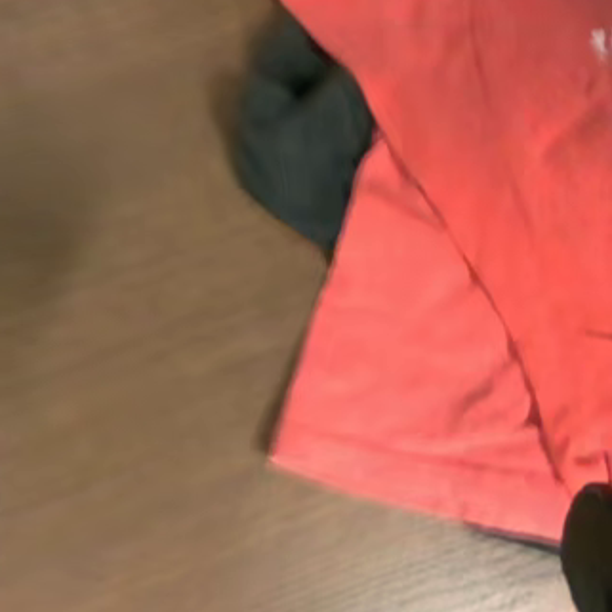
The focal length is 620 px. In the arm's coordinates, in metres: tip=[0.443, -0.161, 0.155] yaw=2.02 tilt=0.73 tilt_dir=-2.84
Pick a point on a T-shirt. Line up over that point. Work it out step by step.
T-shirt: at (605, 317)
Where the gripper would land: (224, 485)
Offset right in the image ≈ 0.159 m
Offset up in the image ≈ 0.070 m
Image right, in the arm's axes = (cos(yaw), sin(yaw)) = (cos(2.02), sin(2.02)) = (-0.434, 0.901)
Image up, in the arm's axes = (-sin(yaw), cos(yaw)) = (-0.901, -0.434)
Move = offset right × image right + offset up × image up = 0.159 × (-0.434, 0.901) + 0.070 × (-0.901, -0.434) = (-0.132, 0.113) m
Target = tip + move = (0.443, -0.161) + (-0.132, 0.113) = (0.311, -0.048) m
Length of the move = √((-0.132)² + 0.113²) = 0.174 m
Lined up before the move (within 0.02 m)? 0.174 ≥ 0.02, so no
